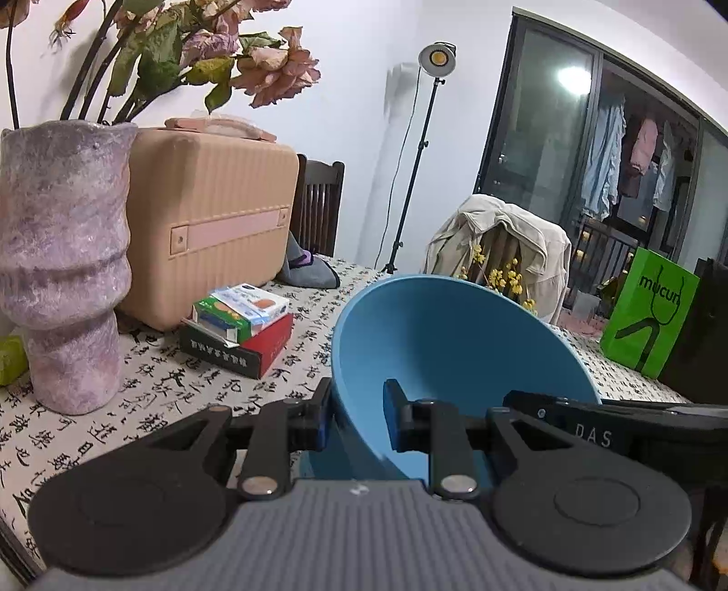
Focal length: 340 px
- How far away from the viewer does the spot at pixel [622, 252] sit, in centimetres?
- It's roughly 326.4 centimetres from the lens.
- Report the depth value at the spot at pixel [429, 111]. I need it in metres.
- Around 1.659 metres.
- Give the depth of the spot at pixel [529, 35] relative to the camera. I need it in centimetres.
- I'd say 157.5 centimetres.
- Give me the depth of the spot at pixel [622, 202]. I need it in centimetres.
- Close to 306.0 centimetres.
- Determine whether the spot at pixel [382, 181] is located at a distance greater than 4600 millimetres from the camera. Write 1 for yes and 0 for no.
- 0
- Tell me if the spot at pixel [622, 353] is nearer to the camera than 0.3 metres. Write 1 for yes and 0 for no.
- 0
